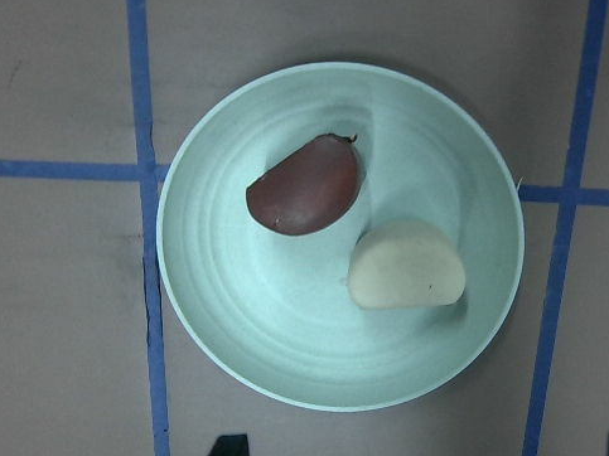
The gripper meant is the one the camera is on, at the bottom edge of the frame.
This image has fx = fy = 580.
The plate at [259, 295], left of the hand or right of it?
left
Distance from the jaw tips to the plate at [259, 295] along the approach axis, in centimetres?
18.9 cm
